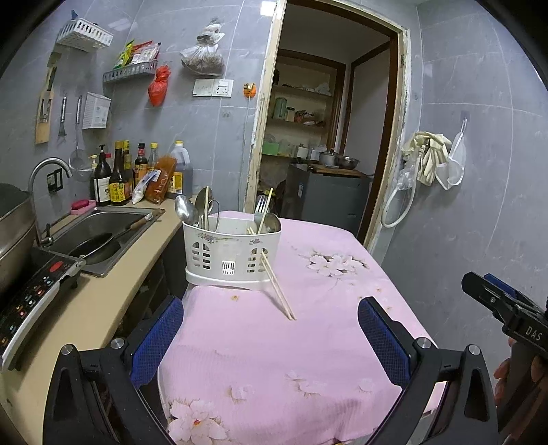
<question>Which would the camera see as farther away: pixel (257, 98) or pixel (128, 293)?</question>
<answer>pixel (257, 98)</answer>
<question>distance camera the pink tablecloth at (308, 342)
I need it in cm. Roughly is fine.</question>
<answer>31 centimeters</answer>
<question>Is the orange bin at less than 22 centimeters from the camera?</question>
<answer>No orange bin in view, so I can't say.</answer>
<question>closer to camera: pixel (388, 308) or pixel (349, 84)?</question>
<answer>pixel (388, 308)</answer>
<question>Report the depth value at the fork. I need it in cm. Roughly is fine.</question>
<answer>43 centimeters</answer>
